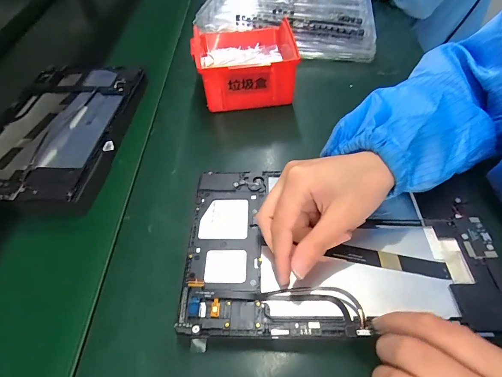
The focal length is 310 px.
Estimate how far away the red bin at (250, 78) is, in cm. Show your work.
Edge pixels: (192, 59), (301, 59)
Physical size ≈ 15.0 cm
Apparent size = 301 − 192 = 109 px
Depth = focal length × physical size / apparent size = 310 × 15.0 / 109 = 42.7 cm
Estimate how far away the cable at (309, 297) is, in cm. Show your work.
Edge pixels: (263, 292), (370, 335)
Physical size ≈ 8.5 cm
Apparent size = √((370 − 263)² + (335 − 292)²) = 115 px
Depth = focal length × physical size / apparent size = 310 × 8.5 / 115 = 22.9 cm
